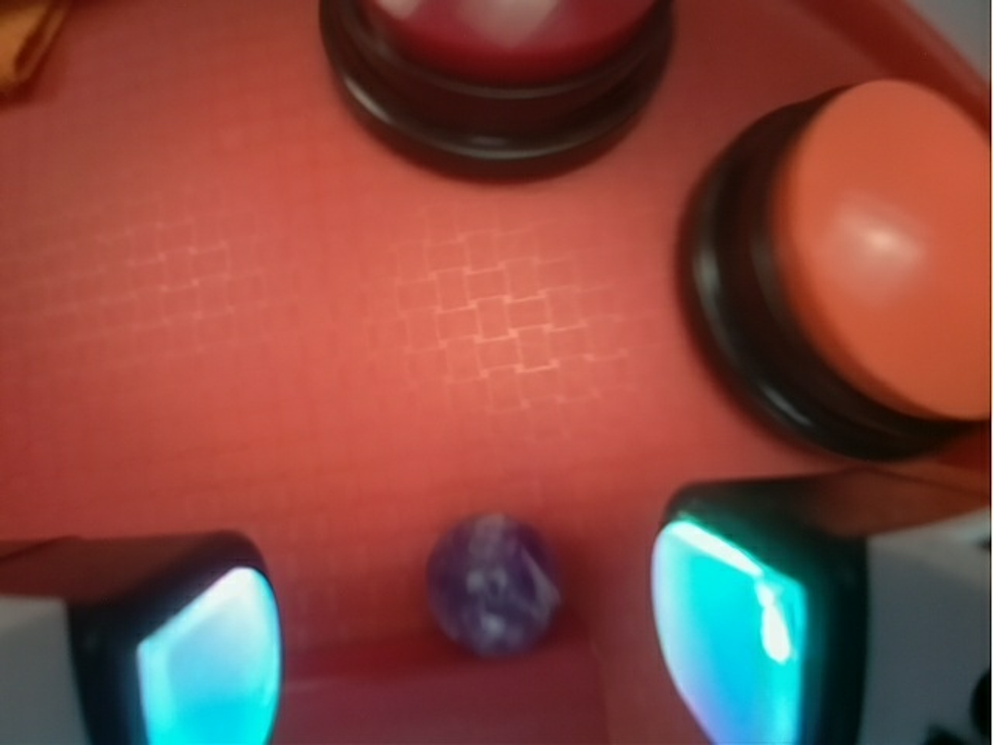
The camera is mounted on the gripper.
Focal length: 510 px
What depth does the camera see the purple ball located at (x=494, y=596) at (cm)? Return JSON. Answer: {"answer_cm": 8.9}
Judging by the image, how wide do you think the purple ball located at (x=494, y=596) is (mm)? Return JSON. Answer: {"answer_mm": 24}
